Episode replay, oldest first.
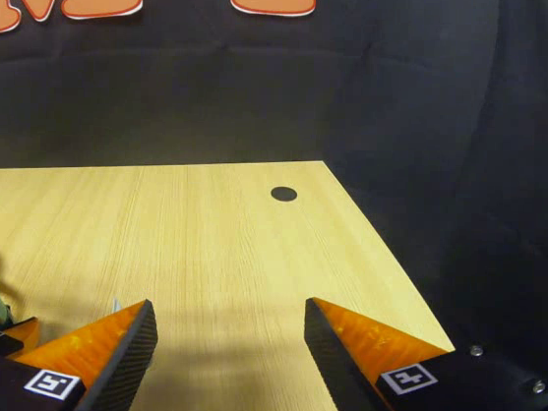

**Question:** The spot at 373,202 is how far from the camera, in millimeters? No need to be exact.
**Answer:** 842

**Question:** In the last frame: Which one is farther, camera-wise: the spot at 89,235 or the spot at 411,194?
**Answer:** spot at 411,194

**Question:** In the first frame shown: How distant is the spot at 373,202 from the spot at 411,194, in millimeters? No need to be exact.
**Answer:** 124

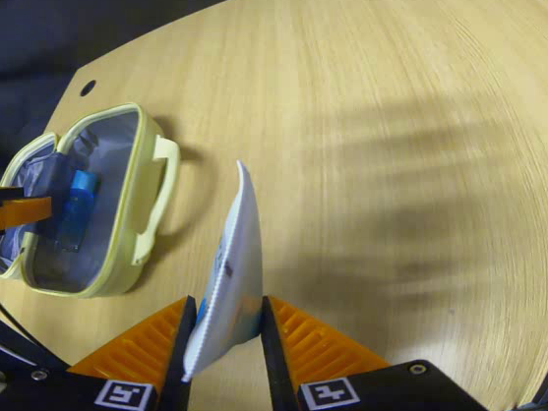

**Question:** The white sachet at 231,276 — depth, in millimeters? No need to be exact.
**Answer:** 111

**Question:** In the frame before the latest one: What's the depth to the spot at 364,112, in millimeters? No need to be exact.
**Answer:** 647

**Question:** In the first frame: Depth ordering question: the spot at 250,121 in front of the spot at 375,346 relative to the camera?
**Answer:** No.

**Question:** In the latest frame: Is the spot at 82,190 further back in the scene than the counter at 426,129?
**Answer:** Yes.

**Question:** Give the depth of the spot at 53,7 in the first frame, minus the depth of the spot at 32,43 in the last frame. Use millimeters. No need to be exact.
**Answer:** -145

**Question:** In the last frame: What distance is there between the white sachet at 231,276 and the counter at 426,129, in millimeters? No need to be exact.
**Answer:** 275

